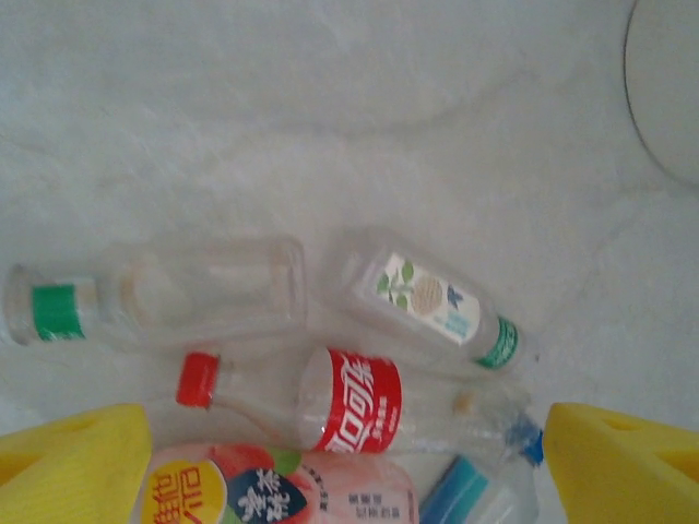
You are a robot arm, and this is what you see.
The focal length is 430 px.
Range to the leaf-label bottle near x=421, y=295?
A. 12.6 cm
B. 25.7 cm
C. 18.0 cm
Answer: B.
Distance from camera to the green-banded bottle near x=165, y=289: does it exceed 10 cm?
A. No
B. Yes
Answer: B.
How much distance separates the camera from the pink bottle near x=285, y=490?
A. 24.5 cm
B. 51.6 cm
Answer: A.
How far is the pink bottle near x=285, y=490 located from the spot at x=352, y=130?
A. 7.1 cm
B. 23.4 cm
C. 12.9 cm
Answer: B.
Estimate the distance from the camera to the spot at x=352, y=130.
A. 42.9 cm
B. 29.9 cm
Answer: B.
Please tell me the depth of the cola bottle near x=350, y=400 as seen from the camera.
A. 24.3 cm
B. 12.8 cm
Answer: A.
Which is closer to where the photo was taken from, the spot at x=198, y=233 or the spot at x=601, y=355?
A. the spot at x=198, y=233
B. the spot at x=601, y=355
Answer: A.
